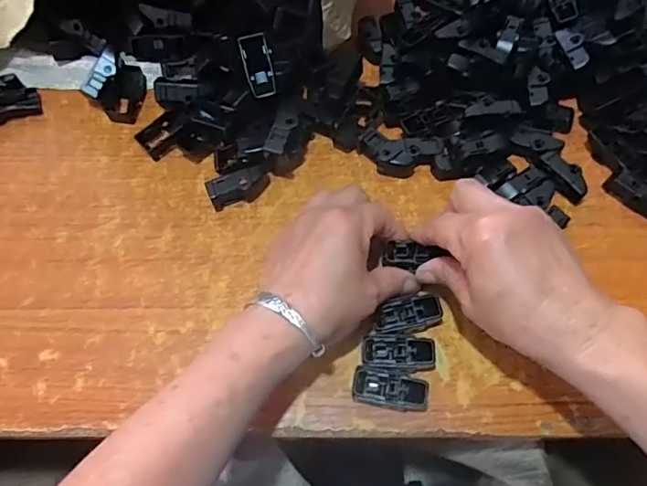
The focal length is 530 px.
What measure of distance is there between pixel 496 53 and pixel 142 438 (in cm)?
39.7

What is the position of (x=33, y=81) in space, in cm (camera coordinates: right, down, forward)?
(-26.4, -14.7, 47.9)

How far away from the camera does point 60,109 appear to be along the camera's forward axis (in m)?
0.475

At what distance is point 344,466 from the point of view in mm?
748

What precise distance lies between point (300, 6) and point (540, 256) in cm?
27.9

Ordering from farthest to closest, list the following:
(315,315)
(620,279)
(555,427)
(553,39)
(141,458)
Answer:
1. (553,39)
2. (620,279)
3. (555,427)
4. (315,315)
5. (141,458)

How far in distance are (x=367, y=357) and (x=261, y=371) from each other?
0.092m

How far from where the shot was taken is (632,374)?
10.51 inches

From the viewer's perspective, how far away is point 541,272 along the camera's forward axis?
29.1 cm

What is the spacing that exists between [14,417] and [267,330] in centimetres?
20.3

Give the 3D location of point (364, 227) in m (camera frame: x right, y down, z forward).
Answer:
(0.026, -0.010, 0.342)

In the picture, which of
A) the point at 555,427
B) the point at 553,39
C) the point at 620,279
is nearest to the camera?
the point at 555,427

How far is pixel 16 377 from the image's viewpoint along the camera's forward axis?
1.228 ft

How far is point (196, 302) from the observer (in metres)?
0.396

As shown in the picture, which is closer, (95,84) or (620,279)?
(620,279)

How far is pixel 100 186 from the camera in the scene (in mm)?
439

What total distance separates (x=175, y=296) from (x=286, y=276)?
0.115 meters

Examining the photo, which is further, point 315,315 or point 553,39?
point 553,39

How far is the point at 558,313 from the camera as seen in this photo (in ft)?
0.935

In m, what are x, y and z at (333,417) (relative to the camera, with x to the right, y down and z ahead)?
(0.007, 0.119, 0.357)

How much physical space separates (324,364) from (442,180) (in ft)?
0.580

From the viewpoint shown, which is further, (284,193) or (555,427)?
(284,193)

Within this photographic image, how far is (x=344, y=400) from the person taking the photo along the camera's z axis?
14.20 inches
